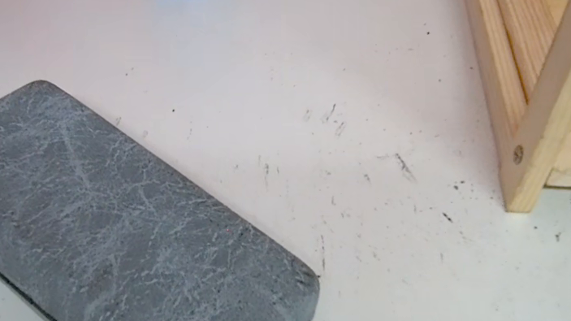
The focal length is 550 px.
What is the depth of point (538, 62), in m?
0.236
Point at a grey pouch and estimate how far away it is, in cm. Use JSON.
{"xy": [183, 302], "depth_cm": 17.2}
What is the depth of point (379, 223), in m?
0.221
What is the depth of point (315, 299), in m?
0.182
